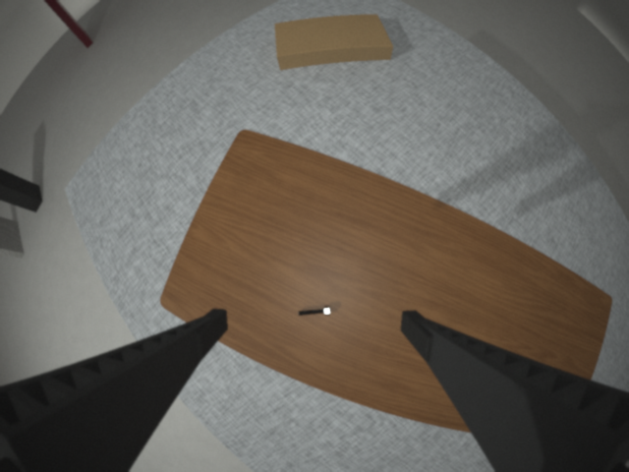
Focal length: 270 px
**Question:** Given the gripper's current pointing direction, how far ahead of the fingertips is the box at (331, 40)? (Unit: inches)
**Answer:** 5.8 inches

**Question:** How far is the bolt from my fingertips? (Unit: inches)
**Answer:** 4.1 inches

**Question:** How much more forward travel do the fingers need to be level with the surface at (563, 355)? (Unit: inches)
**Answer:** 2.8 inches

**Question:** is the box left of the jaws
(Y/N)
**Answer:** N

**Question:** How far must the end effector move forward until its tips are level with the surface at (417, 406)? (Unit: inches)
**Answer:** 3.1 inches

